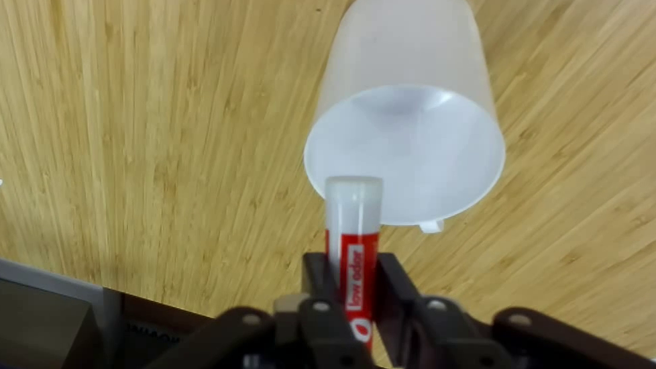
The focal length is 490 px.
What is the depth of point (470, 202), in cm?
20.0
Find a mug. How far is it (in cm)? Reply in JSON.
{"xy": [404, 50], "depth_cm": 18.1}
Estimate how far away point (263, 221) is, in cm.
37.4
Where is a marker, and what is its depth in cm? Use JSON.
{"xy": [354, 251], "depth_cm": 15.6}
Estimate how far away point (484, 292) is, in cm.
38.9
